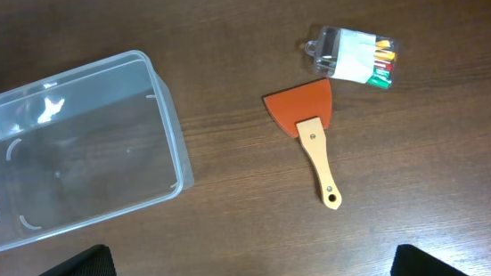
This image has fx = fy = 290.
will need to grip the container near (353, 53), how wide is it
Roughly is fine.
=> 7 cm
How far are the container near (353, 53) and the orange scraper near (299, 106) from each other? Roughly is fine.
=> 10 cm
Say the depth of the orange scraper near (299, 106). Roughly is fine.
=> 42 cm
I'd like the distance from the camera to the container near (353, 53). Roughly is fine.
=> 39 cm
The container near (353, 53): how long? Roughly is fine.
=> 13 cm
